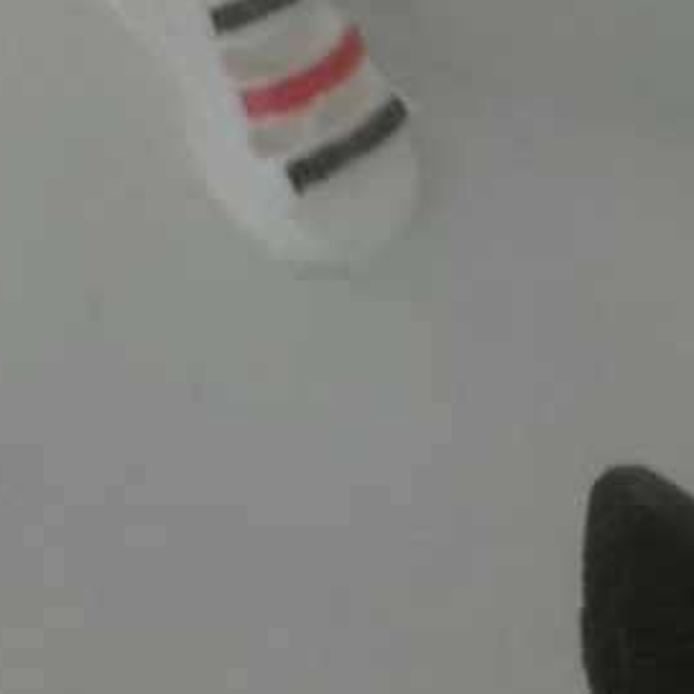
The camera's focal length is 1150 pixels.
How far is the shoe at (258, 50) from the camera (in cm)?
32.7
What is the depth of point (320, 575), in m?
0.32
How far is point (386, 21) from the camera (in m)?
0.36
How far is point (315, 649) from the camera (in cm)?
31.1
